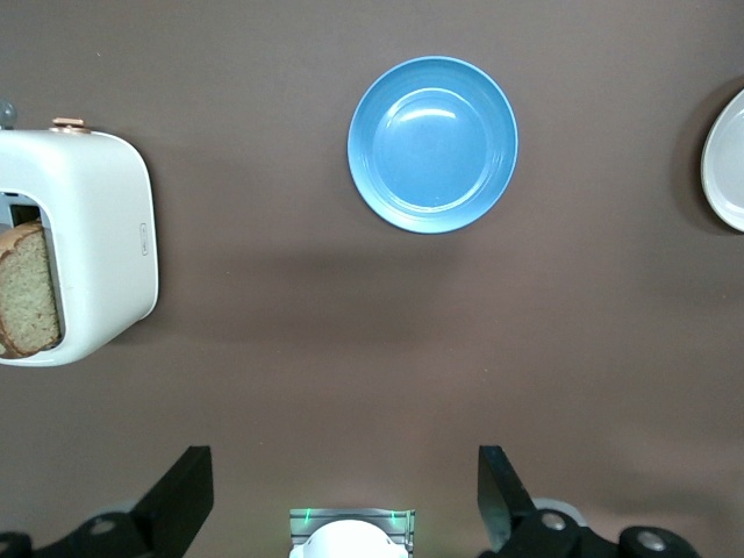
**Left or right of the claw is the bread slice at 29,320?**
Left

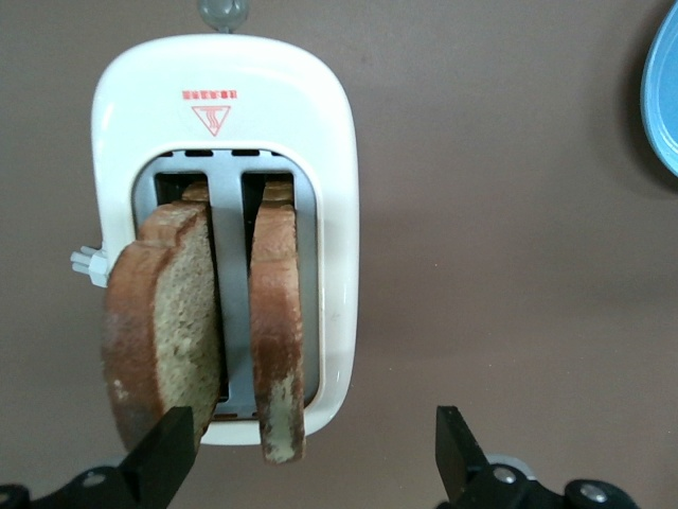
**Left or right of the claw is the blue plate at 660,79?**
Right

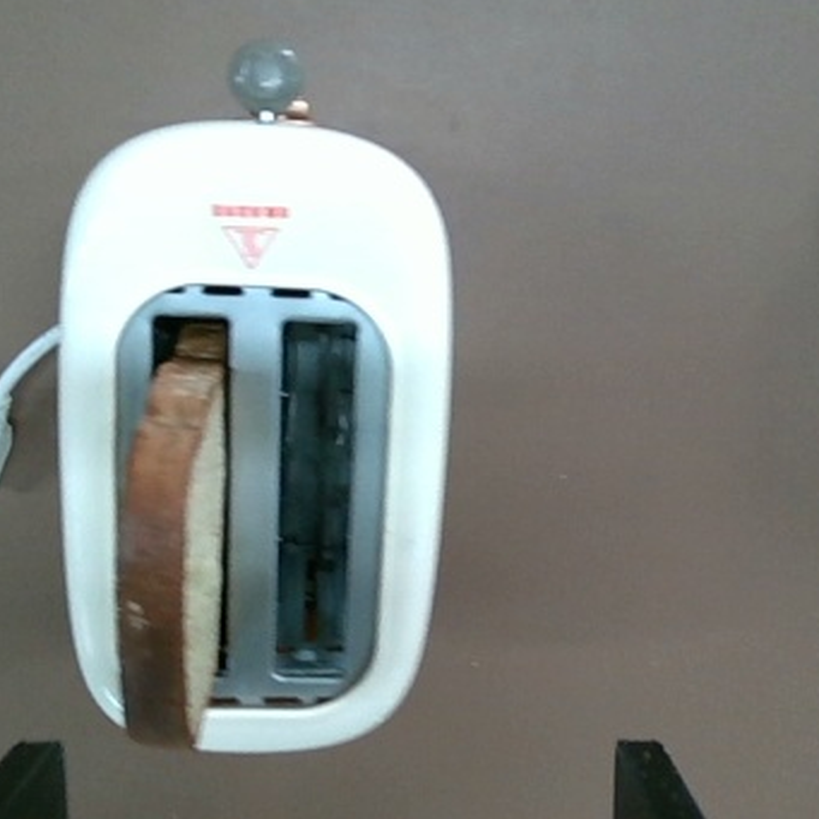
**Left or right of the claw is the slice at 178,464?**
Left

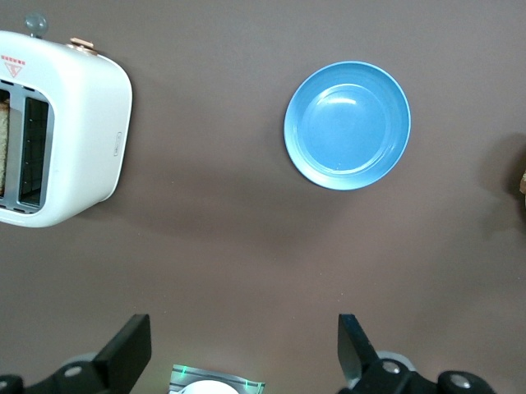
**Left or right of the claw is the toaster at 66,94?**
Left

